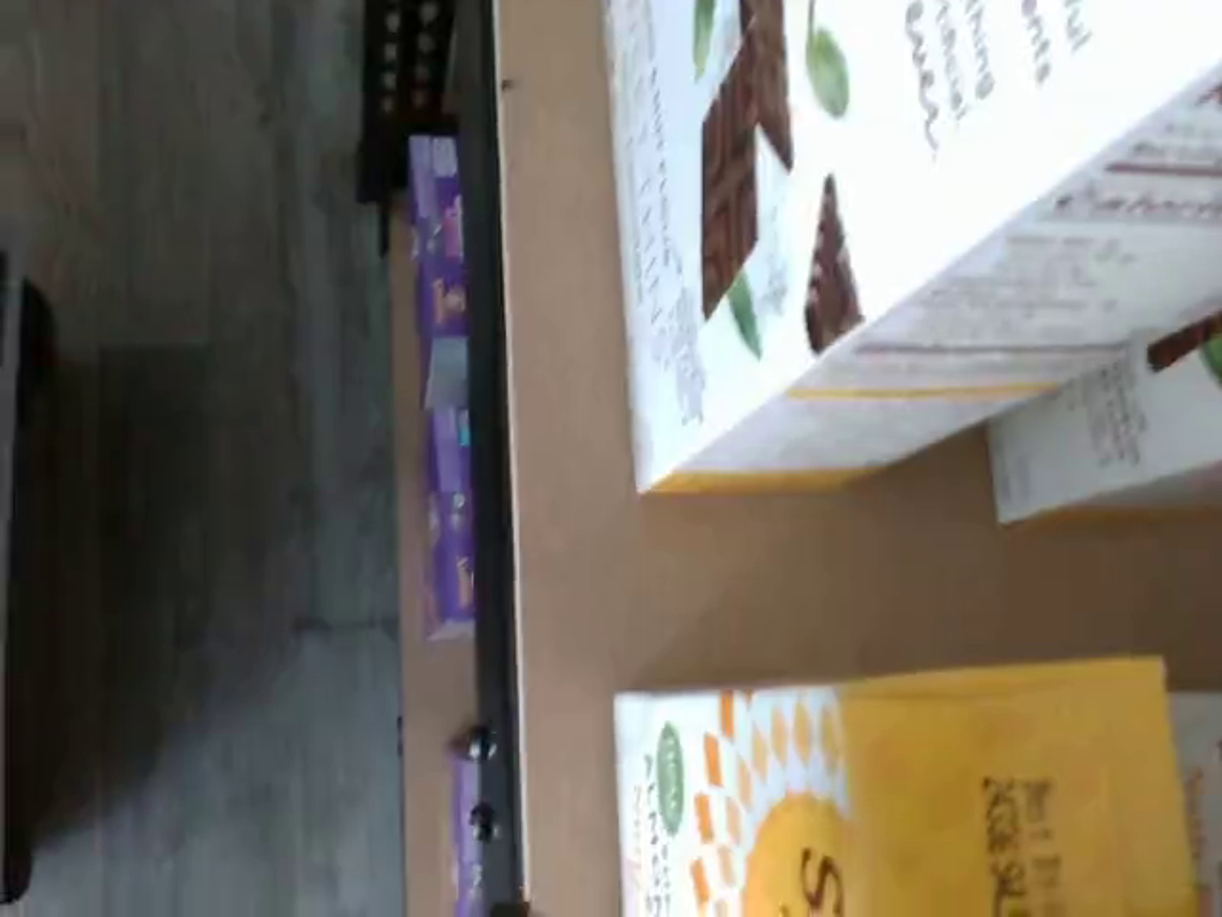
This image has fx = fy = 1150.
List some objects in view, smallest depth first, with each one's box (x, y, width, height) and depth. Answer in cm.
- yellow and white box: [615, 659, 580, 258]; 13.5 cm
- yellow and white box: [603, 0, 619, 491]; 15.1 cm
- yellow and white box: [989, 313, 233, 210]; 23.8 cm
- purple box: [451, 755, 32, 162]; 68.0 cm
- purple box: [426, 407, 49, 231]; 71.3 cm
- purple box: [409, 136, 59, 271]; 75.3 cm

